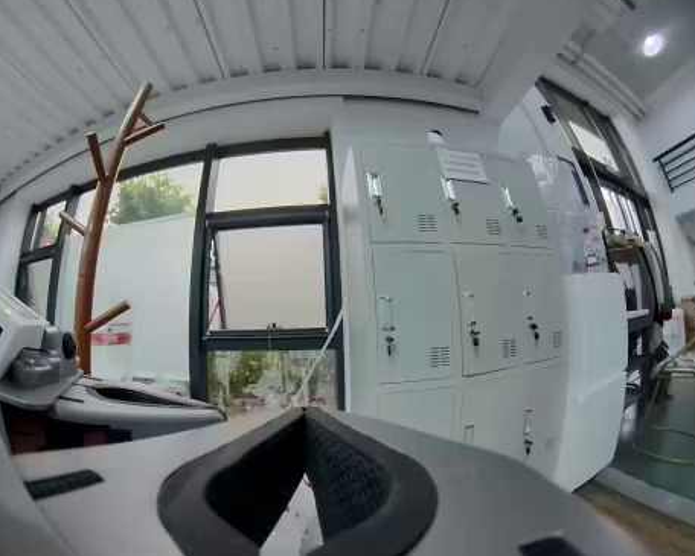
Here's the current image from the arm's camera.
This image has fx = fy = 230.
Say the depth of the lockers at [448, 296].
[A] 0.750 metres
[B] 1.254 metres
A
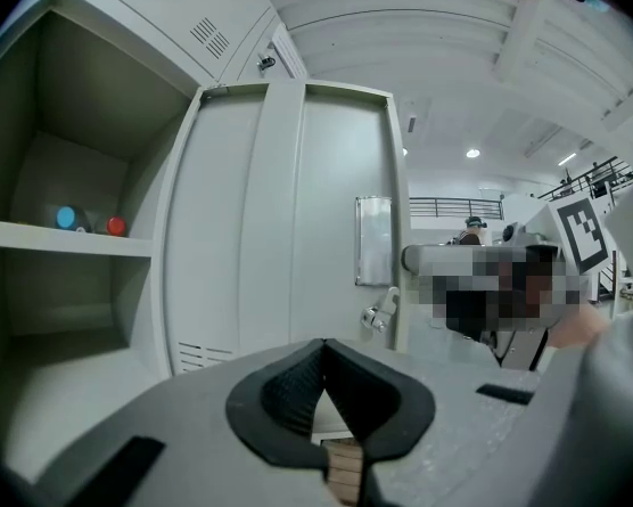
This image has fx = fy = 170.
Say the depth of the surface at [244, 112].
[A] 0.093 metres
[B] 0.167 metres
B
